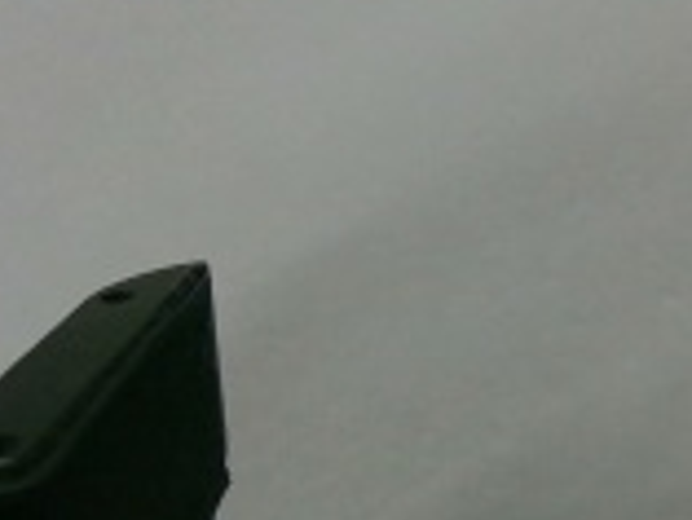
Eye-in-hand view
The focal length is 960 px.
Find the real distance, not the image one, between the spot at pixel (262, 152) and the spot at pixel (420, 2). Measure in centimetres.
4.3
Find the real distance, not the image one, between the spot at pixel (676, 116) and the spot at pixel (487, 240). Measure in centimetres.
3.9
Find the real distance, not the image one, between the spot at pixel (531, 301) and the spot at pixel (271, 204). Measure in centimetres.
5.2
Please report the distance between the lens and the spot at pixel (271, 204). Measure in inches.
6.9
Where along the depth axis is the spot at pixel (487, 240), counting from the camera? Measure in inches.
6.2
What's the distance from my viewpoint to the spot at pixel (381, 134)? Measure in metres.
0.174
